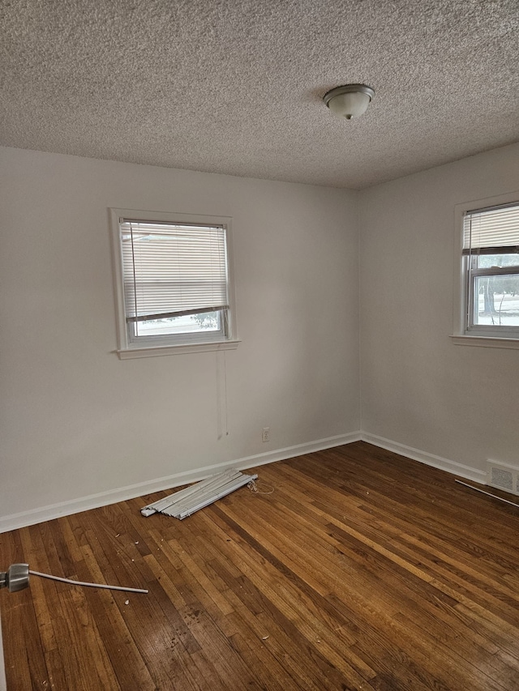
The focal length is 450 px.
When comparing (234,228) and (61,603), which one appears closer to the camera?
(61,603)

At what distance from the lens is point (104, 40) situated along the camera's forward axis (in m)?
1.79

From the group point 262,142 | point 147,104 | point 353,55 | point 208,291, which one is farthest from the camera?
point 208,291

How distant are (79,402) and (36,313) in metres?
0.70

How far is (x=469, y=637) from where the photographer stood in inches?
77.8

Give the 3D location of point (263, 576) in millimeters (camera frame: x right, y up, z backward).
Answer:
(24, -1265, -2471)

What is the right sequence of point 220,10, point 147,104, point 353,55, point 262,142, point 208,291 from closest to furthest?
point 220,10
point 353,55
point 147,104
point 262,142
point 208,291

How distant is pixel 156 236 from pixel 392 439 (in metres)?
2.90

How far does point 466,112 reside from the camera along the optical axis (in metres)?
2.62

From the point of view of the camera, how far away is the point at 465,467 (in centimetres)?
372

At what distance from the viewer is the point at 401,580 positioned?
2396 millimetres

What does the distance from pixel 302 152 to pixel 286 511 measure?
8.52ft

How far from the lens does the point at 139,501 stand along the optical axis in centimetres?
345

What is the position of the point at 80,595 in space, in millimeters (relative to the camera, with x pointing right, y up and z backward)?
(-933, -1308, -2355)

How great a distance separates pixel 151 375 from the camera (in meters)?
3.55

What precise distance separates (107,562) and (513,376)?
303 cm

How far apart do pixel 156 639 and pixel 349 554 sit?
46.4 inches

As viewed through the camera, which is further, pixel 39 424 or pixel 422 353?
pixel 422 353

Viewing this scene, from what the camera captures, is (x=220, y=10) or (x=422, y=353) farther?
(x=422, y=353)

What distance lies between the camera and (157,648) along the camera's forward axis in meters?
1.98

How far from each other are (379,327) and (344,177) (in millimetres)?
1460

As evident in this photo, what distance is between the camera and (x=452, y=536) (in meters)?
2.81

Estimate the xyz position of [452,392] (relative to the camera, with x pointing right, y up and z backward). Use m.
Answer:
(1.62, -0.39, -3.78)
